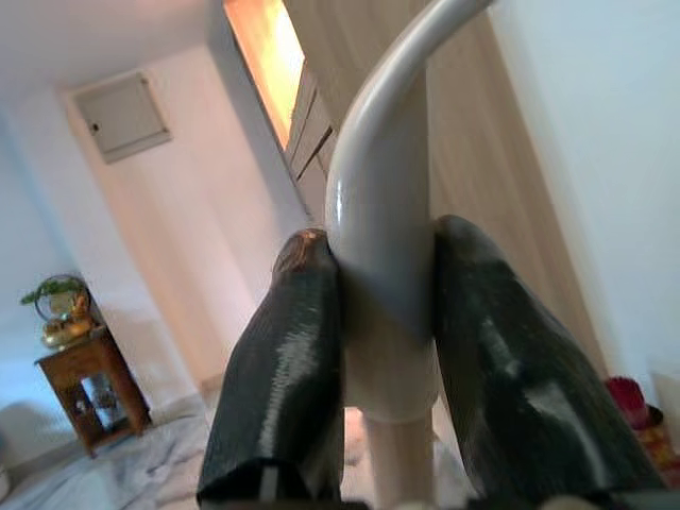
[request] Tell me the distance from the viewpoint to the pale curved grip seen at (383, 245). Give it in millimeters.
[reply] About 78 millimeters from the camera.
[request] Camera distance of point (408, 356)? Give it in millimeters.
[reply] I'd say 89 millimeters.
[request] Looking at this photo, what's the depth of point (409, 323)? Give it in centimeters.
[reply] It's about 8.5 centimeters away.
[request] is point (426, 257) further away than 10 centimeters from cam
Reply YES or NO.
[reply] NO
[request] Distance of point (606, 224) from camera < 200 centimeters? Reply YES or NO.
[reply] YES
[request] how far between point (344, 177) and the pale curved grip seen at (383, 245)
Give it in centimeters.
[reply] The distance is about 1.4 centimeters.
